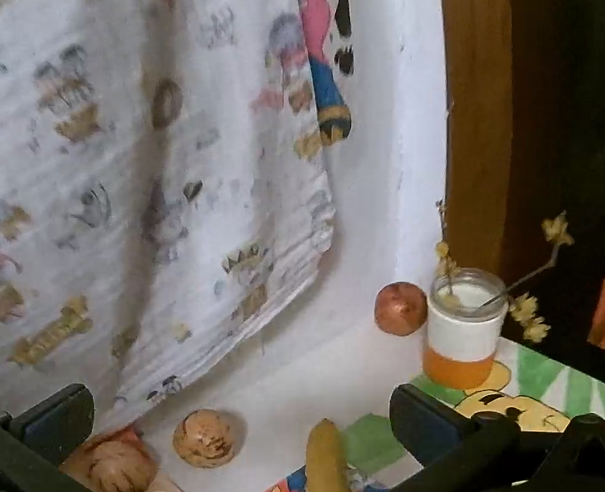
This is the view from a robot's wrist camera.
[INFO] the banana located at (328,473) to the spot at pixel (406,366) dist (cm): 19
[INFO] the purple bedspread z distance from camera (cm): Not found
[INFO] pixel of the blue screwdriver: Not in the image
